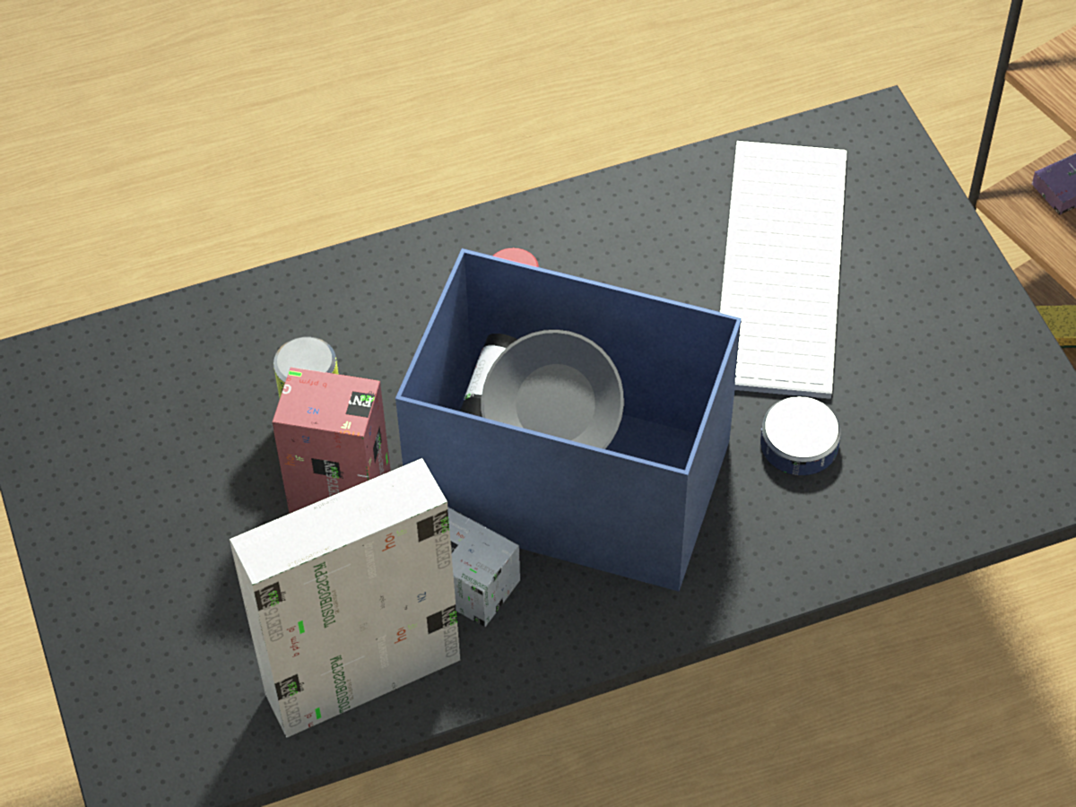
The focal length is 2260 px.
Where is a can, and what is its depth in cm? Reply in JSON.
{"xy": [800, 436], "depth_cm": 242.7}
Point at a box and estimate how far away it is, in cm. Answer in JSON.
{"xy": [328, 435], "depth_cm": 227.5}
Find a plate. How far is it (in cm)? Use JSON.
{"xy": [556, 388], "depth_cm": 233.5}
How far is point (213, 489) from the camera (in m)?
2.439
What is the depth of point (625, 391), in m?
2.449
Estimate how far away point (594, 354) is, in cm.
231.6
